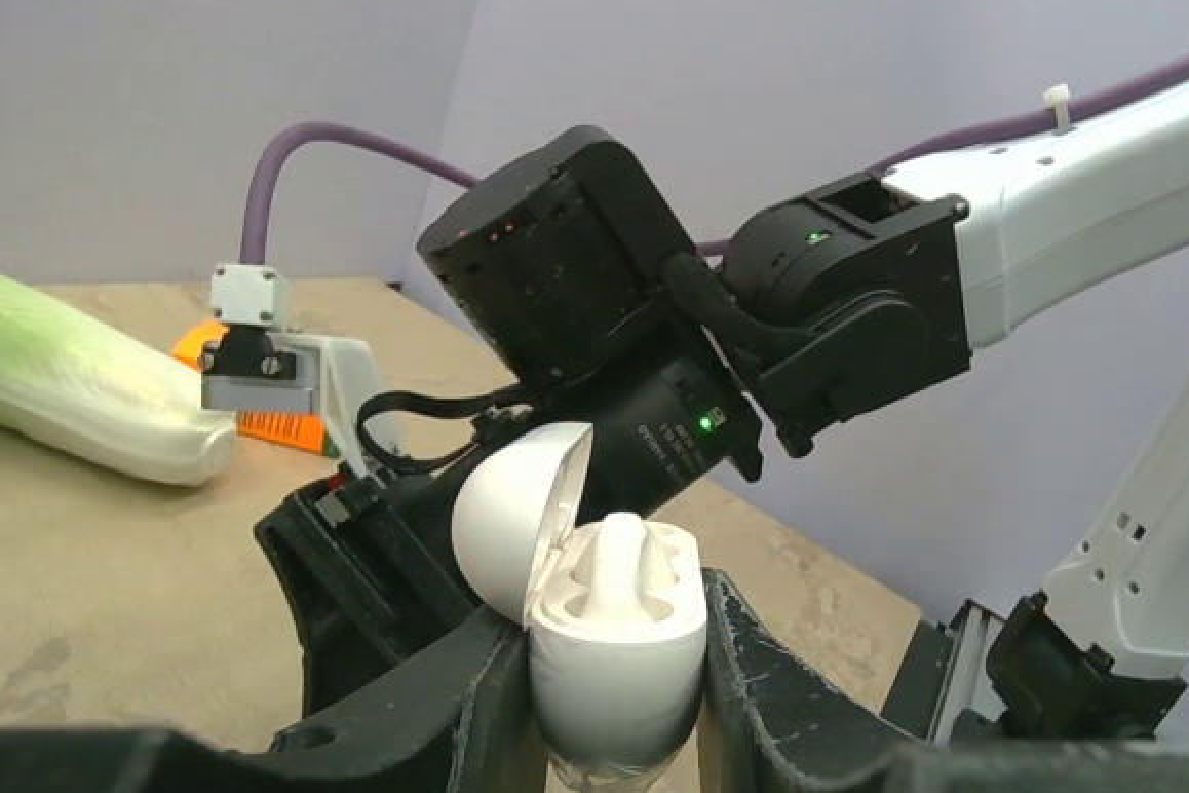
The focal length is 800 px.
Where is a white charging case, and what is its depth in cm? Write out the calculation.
Pixel: (608, 600)
Edge pixels: (520, 439), (675, 749)
Apparent size = √((675 − 520)² + (749 − 439)²) = 347 px
Actual size ≈ 4.8 cm
Depth = focal length × actual size / apparent size = 800 × 4.8 / 347 = 11.1 cm
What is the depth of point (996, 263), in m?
0.256
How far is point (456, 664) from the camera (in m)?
0.097
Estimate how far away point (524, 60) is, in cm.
83.5
